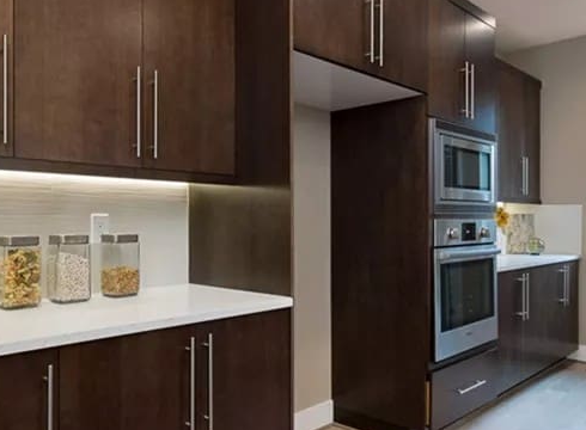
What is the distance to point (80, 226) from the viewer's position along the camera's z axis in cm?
203

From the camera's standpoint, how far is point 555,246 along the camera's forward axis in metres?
4.40

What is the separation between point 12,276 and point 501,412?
9.32ft

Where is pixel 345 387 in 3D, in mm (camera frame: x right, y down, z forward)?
(306, 1009, 2987)

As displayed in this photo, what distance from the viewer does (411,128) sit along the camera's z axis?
2.66 meters

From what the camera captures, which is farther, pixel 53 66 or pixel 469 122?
pixel 469 122

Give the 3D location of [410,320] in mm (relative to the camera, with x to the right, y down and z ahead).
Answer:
(615, 553, 2660)

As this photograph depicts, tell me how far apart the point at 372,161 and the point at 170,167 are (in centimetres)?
127

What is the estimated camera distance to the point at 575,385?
12.0 ft

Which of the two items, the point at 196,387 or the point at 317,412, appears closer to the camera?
the point at 196,387

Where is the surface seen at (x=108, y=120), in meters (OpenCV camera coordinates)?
(-0.62, -0.32, 1.79)

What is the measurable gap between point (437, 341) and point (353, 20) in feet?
5.28

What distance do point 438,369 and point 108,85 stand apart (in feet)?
6.73

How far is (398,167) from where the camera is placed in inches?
107

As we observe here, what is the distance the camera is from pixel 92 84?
5.77 ft

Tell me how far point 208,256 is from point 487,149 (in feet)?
5.96

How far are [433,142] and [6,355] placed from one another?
2.08m

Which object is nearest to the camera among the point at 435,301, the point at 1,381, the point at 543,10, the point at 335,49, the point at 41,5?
the point at 1,381

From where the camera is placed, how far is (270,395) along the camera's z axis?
1.87 m

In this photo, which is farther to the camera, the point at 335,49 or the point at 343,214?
the point at 343,214

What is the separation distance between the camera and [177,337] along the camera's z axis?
1616 mm

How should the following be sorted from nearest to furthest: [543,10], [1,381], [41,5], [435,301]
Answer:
[1,381], [41,5], [435,301], [543,10]

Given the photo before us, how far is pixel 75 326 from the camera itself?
1.46 m
